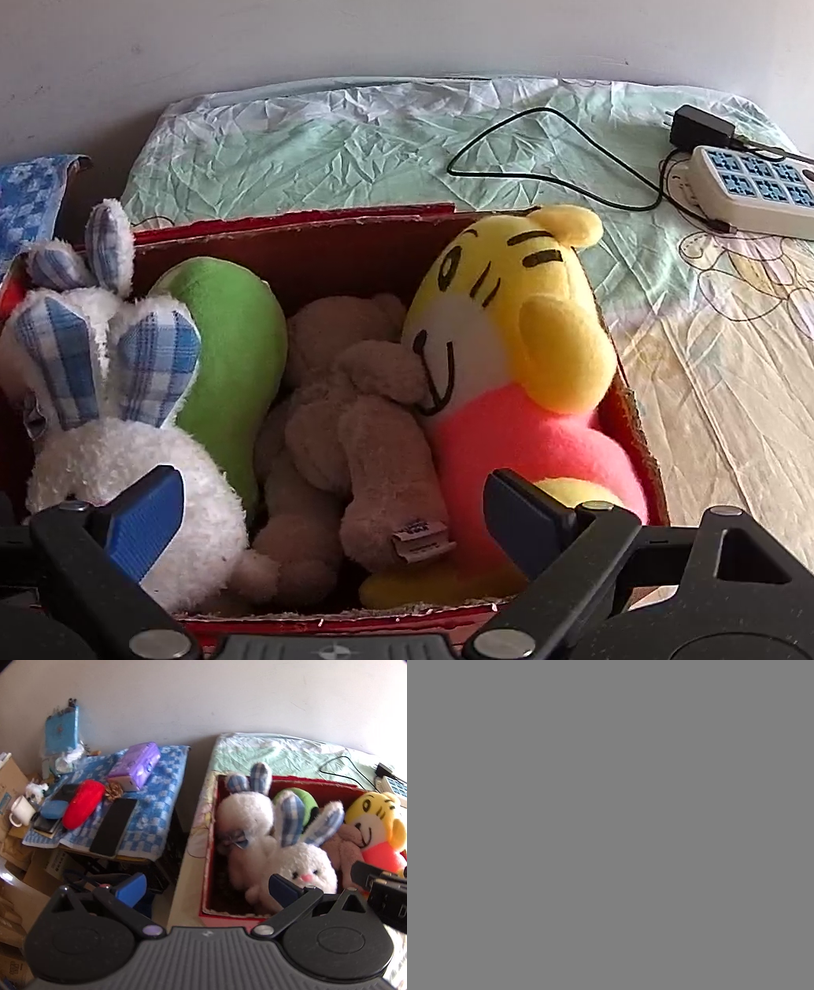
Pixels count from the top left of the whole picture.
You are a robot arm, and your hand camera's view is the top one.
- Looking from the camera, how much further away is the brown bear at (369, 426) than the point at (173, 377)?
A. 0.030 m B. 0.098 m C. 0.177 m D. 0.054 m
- D
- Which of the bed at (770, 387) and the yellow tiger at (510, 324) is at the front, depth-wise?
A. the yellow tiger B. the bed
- A
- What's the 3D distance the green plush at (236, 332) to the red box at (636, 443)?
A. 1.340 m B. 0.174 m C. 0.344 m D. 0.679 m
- B
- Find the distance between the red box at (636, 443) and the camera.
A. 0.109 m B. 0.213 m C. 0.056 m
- B
